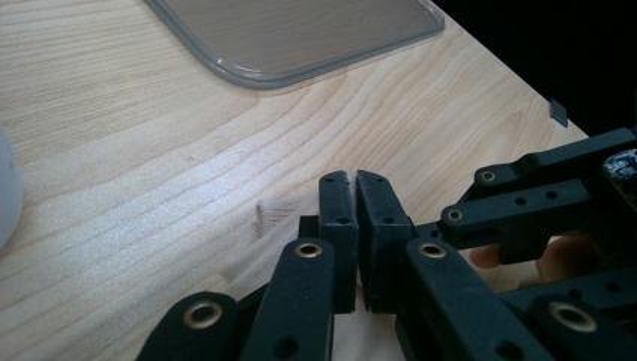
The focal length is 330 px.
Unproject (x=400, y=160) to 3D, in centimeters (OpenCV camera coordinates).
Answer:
(5.3, -1.3, 20.6)

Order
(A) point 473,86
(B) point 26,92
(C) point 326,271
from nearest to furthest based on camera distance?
(C) point 326,271 → (B) point 26,92 → (A) point 473,86

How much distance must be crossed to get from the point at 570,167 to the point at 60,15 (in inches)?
9.22

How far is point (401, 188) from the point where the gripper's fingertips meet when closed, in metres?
0.088

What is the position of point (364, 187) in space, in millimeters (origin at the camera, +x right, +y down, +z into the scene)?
(14, 2, 94)

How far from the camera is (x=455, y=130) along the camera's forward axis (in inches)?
10.09

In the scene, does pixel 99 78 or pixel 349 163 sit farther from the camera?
pixel 349 163

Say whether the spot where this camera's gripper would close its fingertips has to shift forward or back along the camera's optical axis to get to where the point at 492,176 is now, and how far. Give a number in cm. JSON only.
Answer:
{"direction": "forward", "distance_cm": 2.0}

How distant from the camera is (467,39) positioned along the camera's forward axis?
382 mm

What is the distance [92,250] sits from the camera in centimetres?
10.9

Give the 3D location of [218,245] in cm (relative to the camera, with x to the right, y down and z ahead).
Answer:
(-3.9, 2.6, 12.8)

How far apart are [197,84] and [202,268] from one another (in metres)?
0.097

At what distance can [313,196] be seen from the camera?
0.159m

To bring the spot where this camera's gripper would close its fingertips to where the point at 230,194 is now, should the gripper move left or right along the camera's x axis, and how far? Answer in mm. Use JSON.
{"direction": "left", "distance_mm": 49}

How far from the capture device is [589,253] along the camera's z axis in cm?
13.3

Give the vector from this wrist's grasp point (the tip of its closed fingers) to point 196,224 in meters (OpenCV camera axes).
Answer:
(-0.059, 0.011, 0.017)

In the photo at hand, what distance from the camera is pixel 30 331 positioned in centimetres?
9.2

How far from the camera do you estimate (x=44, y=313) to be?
95 millimetres

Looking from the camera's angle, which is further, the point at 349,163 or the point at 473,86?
the point at 473,86

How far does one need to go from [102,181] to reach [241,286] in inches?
2.60

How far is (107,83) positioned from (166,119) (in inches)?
1.20

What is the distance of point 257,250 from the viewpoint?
5.20 inches

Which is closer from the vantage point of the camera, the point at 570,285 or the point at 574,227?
the point at 570,285

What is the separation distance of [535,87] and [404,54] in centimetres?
23.1

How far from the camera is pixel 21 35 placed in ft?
0.466

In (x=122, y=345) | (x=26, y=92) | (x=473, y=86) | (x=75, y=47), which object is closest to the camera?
(x=122, y=345)

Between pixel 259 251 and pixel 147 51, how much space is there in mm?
120
